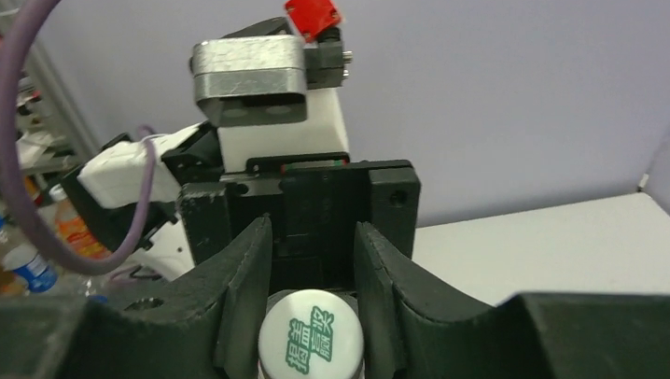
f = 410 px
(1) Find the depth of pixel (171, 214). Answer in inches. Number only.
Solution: 19.7
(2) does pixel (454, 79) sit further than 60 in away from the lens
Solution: no
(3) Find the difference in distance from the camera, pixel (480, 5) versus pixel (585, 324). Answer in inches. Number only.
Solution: 21.5
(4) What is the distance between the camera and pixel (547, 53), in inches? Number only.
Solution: 25.3
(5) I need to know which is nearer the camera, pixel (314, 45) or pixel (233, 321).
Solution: pixel (233, 321)
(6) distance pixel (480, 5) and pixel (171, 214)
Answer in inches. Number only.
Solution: 20.2
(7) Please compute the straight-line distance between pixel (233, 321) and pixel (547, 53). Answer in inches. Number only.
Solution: 27.7
